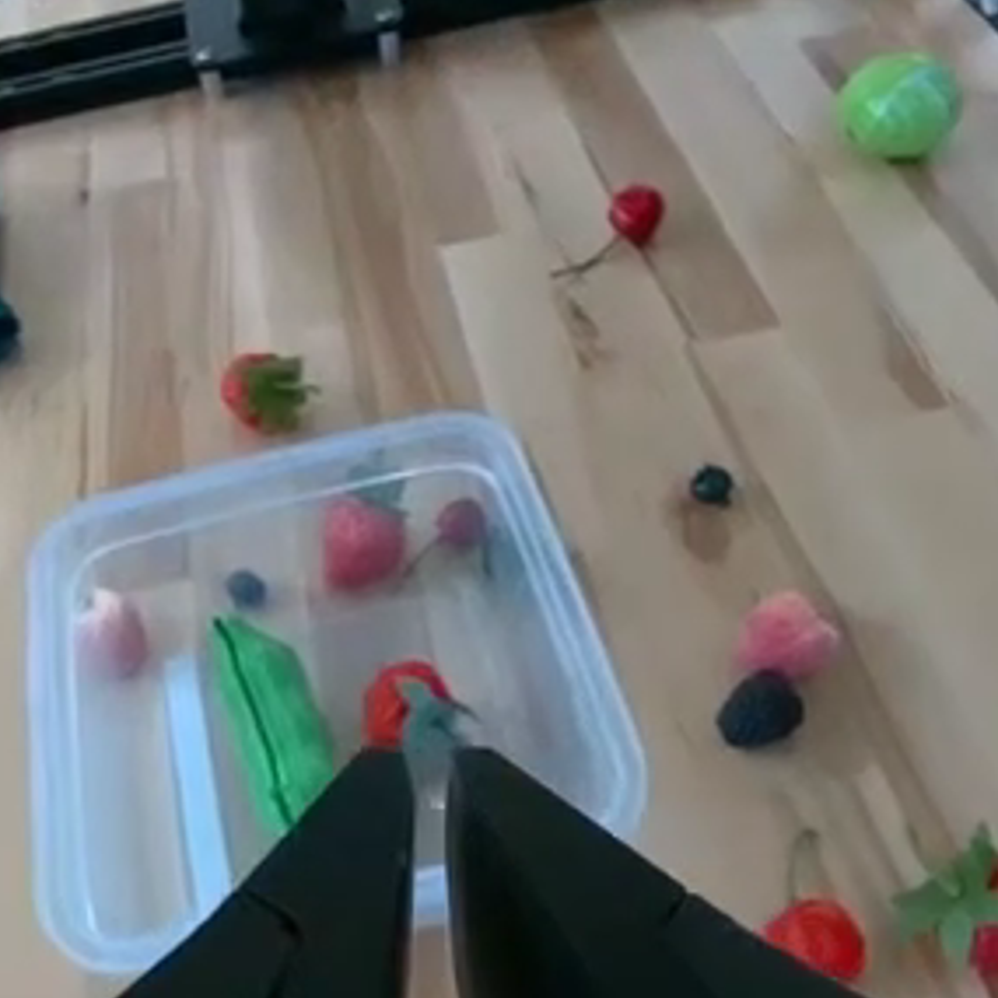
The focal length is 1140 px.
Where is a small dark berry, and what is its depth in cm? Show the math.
Position in the image: (765, 709)
Edge pixels: (721, 734), (793, 691)
Span in the image = sqrt((793 - 721)^2 + (734 - 691)^2) = 84 px
Actual span: about 2.7 cm
Depth = focal length * actual span / span in the image = 1140 * 2.7 / 84 = 36.6 cm
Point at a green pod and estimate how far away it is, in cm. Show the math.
Position in the image: (267, 702)
Edge pixels: (233, 732), (313, 706)
Span in the image = sqrt((313 - 233)^2 + (732 - 706)^2) = 84 px
Actual span: about 3.0 cm
Depth = focal length * actual span / span in the image = 1140 * 3.0 / 84 = 40.7 cm
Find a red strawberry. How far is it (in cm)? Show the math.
Position in the image: (358, 530)
Edge pixels: (364, 488), (364, 586)
Span in the image = 586 - 488 = 98 px
Actual span: about 4.1 cm
Depth = focal length * actual span / span in the image = 1140 * 4.1 / 98 = 47.7 cm
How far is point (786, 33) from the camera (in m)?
0.64
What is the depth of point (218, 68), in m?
0.69
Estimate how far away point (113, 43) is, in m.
0.74
